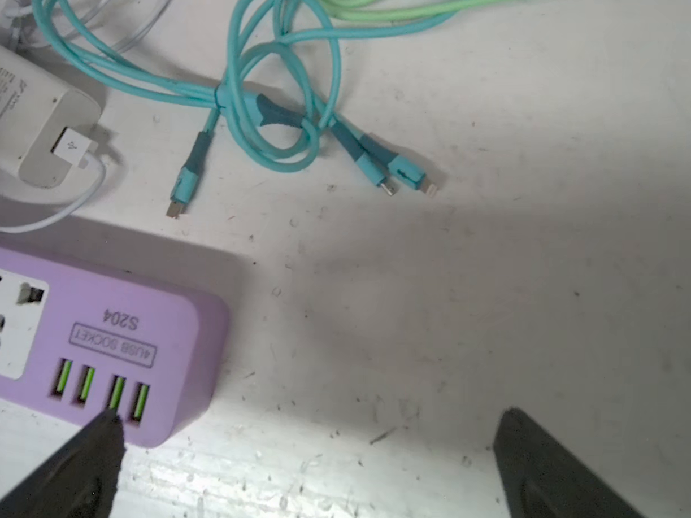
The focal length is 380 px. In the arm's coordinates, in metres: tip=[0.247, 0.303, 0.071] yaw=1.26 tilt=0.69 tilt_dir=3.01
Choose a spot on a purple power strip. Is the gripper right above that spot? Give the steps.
Purple power strip: pixel (116, 323)
Spot straight below the gripper: (330, 377)
Gap right in the picture ≈ -0.075 m
Gap up in the picture ≈ 0.021 m
Picture right, in the arm's axes = (cos(yaw), sin(yaw)) = (cos(1.26), sin(1.26)) = (0.306, 0.952)
Picture up, in the arm's axes = (-sin(yaw), cos(yaw)) = (-0.952, 0.306)
Move = gap right · picture right + gap up · picture up = -0.075 · (0.306, 0.952) + 0.021 · (-0.952, 0.306) = (-0.043, -0.065) m
Goal = tip + move = (0.247, 0.303) + (-0.043, -0.065) = (0.204, 0.238) m
Distance to move = √((-0.043)² + (-0.065)²) = 0.078 m
Lined up (within 0.02 m)? 0.078 ≥ 0.02, so no
